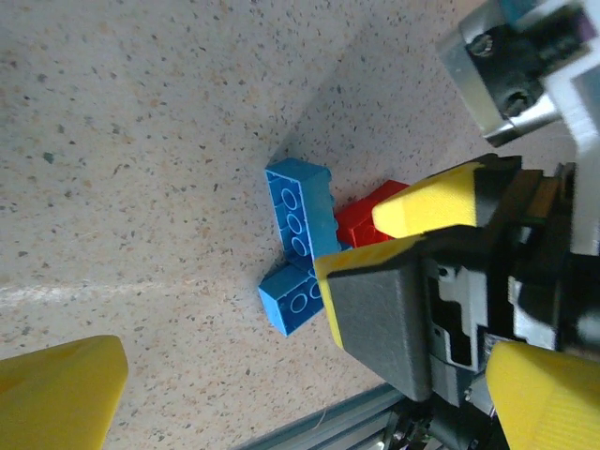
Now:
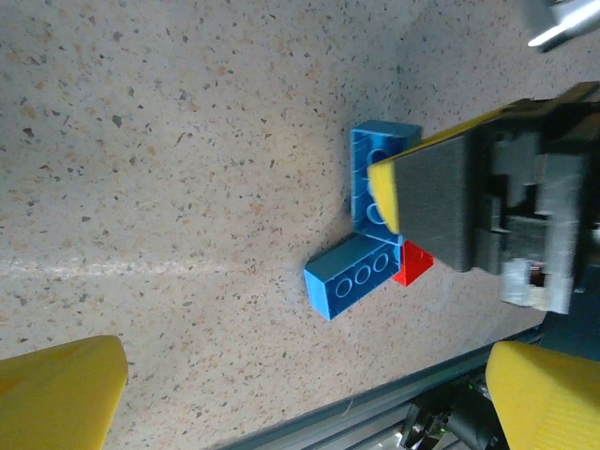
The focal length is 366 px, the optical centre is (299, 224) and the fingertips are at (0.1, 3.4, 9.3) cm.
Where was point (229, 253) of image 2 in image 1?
[178, 276]
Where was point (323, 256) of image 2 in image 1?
[276, 274]
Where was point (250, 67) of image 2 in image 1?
[184, 97]
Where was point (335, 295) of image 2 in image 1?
[290, 311]
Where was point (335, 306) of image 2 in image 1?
[291, 321]
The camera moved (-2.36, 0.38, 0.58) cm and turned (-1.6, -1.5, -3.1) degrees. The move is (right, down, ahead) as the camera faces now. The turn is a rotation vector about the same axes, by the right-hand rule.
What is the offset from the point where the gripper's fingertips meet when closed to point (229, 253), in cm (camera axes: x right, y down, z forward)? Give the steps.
Same point in image 1: (178, 276)
Lens distortion: small
With the camera's turn undone = (178, 276) rotated by (1.6, 1.5, 3.1) degrees = (187, 259)
Parallax in x = 187 - 229 = -42 px
Pixels from centre = 187 - 299 = -112 px
Depth = (focal length · move right - pixels from centre · move ahead) / parallax = (366 · (-2.36) - (-112) · 0.58) / (-42) = (-863.76 - (-64.96)) / (-42) = -798.8 / (-42) = 19.0 cm
Right of the camera = (x - centre x) · depth / focal length = (229 - 299) · 19.0 / 366 = -3.6 cm
Down from the camera = (y - centre y) · depth / focal length = (253 - 224) · 19.0 / 366 = 1.5 cm
Offset = (right, down, depth) - fingertips = (-3.6, 1.5, 19.0) - (0.1, 3.4, 9.3) = (-3.7, -1.9, 9.7) cm
Would the fingertips close on that exact spot? no
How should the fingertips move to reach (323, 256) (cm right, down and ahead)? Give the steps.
Same point in image 1: (276, 274)
Lens distortion: small
With the camera's turn undone = (276, 274) rotated by (1.6, 1.5, 3.1) degrees = (283, 263)
Parallax in x = 283 - 323 = -40 px
Pixels from centre = 283 - 299 = -16 px
Depth = (focal length · move right - pixels from centre · move ahead) / parallax = (366 · (-2.36) - (-16) · 0.58) / (-40) = (-863.76 - (-9.28)) / (-40) = -854.48 / (-40) = 21.4 cm
Right of the camera = (x - centre x) · depth / focal length = (323 - 299) · 21.4 / 366 = 1.4 cm
Down from the camera = (y - centre y) · depth / focal length = (256 - 224) · 21.4 / 366 = 1.9 cm
Offset = (right, down, depth) - fingertips = (1.4, 1.9, 21.4) - (0.1, 3.4, 9.3) = (1.3, -1.5, 12.1) cm
Would the fingertips close on that exact spot? no
